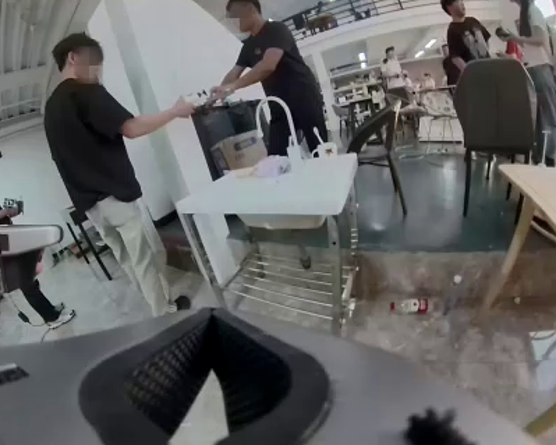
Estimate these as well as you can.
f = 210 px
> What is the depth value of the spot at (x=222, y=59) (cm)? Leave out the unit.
265.2
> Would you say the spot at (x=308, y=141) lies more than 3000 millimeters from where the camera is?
No
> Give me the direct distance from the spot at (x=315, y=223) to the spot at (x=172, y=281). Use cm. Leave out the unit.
150.8
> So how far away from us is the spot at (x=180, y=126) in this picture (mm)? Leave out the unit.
1107
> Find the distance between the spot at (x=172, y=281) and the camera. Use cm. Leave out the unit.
167.9
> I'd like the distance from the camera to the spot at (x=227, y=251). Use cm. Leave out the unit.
159.1
